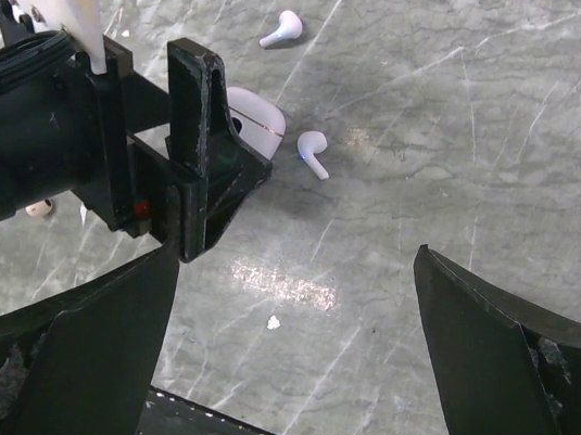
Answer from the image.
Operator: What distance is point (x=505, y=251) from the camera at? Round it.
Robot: About 24 centimeters
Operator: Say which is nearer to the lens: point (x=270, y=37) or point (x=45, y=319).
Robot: Point (x=45, y=319)
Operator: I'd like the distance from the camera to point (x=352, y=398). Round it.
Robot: About 27 centimeters
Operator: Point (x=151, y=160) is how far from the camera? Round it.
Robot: About 18 centimeters
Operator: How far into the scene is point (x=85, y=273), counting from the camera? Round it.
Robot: About 34 centimeters
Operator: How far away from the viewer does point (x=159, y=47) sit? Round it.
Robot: About 32 centimeters
